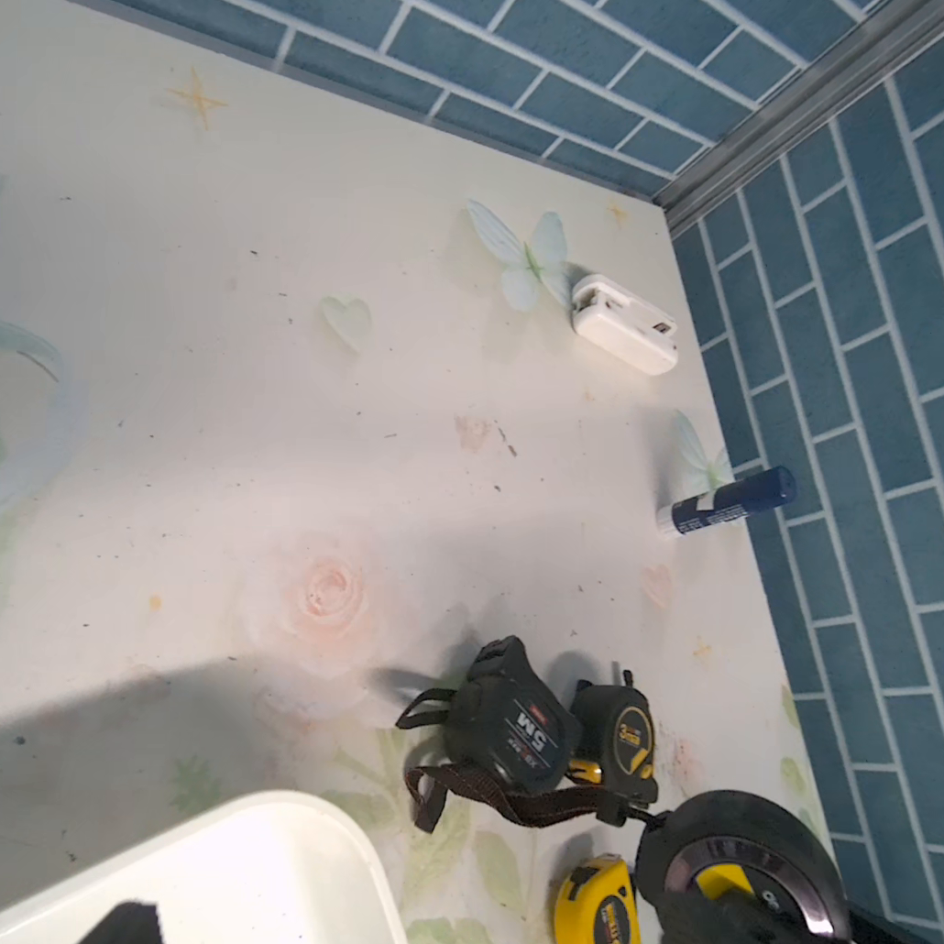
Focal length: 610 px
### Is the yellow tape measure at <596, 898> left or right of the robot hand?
right

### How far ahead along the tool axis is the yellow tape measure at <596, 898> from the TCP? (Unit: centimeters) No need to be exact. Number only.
17

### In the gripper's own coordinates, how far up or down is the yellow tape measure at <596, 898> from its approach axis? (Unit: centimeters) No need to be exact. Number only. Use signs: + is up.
-24

